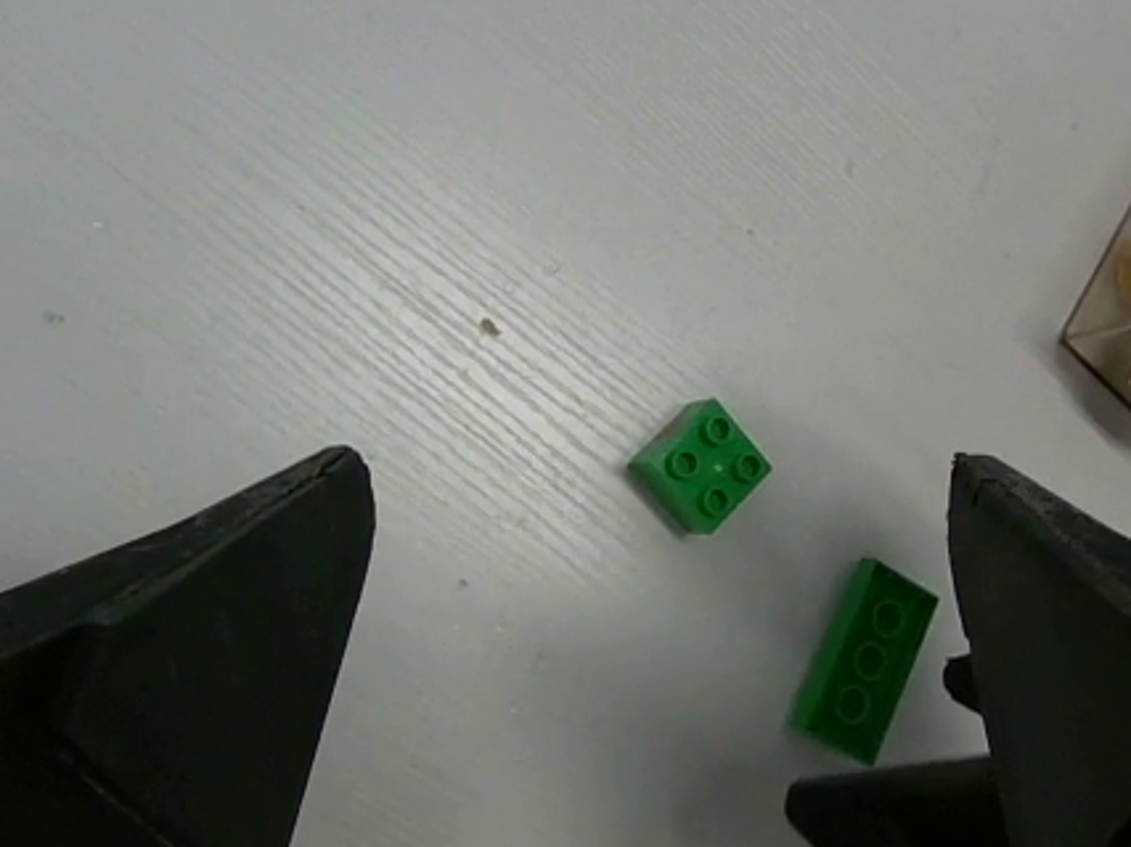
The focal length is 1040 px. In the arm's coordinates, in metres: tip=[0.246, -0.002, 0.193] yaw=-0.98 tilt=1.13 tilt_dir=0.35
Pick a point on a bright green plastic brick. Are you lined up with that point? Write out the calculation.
Bright green plastic brick: pixel (856, 681)
Where the gripper would land if it went straight down: (402, 518)
Gap right in the picture ≈ 0.153 m
Gap up in the picture ≈ -0.053 m
Picture right, in the arm's axes = (cos(yaw), sin(yaw)) = (cos(-0.98), sin(-0.98)) = (0.557, -0.830)
Picture up, in the arm's axes = (-sin(yaw), cos(yaw)) = (0.830, 0.557)
Move = gap right · picture right + gap up · picture up = 0.153 · (0.557, -0.830) + (-0.053) · (0.830, 0.557) = (0.041, -0.157) m
Goal = tip + move = (0.246, -0.002) + (0.041, -0.157) = (0.287, -0.159) m
Length of the move = √(0.041² + (-0.157)²) = 0.162 m
Lined up (within 0.02 m)? 0.162 ≥ 0.02, so no
